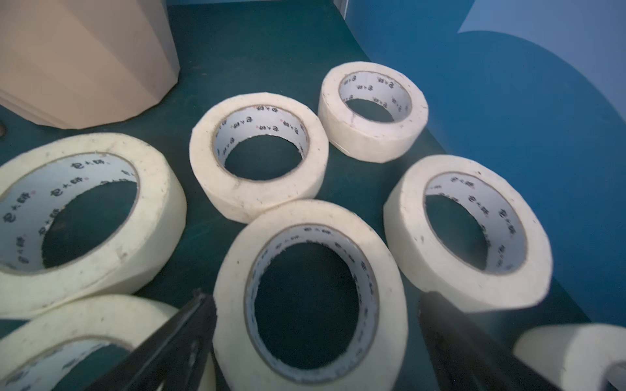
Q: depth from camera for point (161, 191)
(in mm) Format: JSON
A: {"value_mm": 160}
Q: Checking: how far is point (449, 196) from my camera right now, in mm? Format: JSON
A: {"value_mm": 227}
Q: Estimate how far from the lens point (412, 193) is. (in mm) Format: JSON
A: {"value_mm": 180}
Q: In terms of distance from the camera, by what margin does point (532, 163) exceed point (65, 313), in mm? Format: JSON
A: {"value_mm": 89}
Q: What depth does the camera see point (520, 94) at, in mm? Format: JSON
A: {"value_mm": 203}
